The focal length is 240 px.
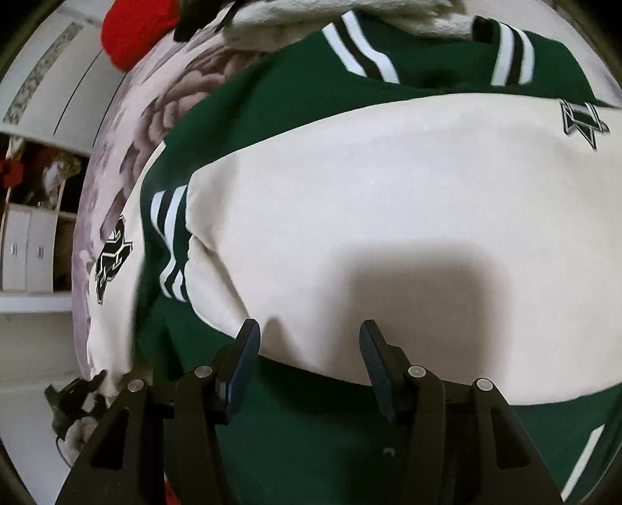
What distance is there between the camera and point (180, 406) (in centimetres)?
6.0

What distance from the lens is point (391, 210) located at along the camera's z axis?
5.18 inches

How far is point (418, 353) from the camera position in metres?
0.12

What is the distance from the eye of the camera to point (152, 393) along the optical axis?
69 mm

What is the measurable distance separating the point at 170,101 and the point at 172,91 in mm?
34

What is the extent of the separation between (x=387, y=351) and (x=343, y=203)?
0.287 feet

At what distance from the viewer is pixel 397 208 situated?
5.14 inches

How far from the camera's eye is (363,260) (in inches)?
5.35

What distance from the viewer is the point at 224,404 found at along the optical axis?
0.228 feet

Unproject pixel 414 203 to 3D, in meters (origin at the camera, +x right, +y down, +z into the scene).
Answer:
(0.060, -0.034, 0.127)

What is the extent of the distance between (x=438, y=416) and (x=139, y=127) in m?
0.57

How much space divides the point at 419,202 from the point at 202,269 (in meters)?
0.15

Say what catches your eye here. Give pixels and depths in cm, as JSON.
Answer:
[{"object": "mauve floral bedspread", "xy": [128, 128], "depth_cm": 36.7}]

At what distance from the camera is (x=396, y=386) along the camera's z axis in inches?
2.95

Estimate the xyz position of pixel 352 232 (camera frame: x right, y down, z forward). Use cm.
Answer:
(2.5, -1.7, 13.9)
